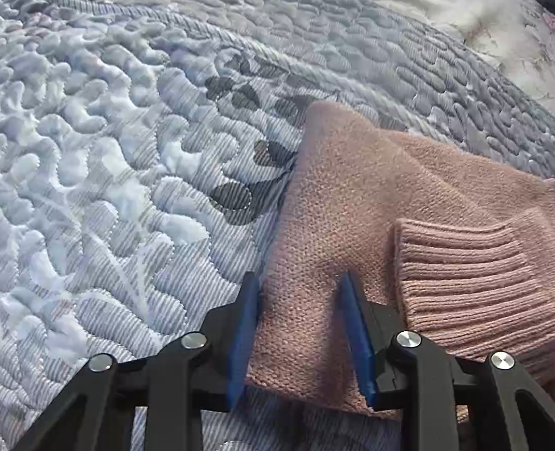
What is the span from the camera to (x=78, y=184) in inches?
5.48

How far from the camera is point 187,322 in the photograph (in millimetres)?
124

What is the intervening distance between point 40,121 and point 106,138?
54 mm

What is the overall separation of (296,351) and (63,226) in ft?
0.39

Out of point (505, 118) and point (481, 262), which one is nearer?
point (481, 262)

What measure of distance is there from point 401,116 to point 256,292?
0.506 ft

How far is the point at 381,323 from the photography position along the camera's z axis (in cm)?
9.0

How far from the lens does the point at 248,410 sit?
111 mm

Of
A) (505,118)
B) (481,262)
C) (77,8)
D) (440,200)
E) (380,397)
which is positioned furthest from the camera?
(505,118)

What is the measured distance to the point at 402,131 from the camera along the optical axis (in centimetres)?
19.0

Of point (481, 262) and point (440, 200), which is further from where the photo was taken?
point (440, 200)

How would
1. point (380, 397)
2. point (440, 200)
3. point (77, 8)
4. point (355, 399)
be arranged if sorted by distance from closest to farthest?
point (380, 397) → point (355, 399) → point (440, 200) → point (77, 8)

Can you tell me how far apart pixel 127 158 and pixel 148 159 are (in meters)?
0.01

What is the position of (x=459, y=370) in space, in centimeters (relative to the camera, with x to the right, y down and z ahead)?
(4.8, 4.0, 6.9)

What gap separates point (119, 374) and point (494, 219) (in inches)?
7.67

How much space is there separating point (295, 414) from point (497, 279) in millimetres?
110

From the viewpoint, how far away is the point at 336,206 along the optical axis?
0.13 meters

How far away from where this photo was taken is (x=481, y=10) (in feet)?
1.00

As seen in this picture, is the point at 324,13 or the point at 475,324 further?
the point at 324,13

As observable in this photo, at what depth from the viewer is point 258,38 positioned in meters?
0.21

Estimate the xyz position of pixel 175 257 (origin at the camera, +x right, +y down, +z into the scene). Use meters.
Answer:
(-0.045, 0.014, 0.135)

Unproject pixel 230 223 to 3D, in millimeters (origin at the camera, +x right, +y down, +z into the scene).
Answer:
(-22, -1, 147)

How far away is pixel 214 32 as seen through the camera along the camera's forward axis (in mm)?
199
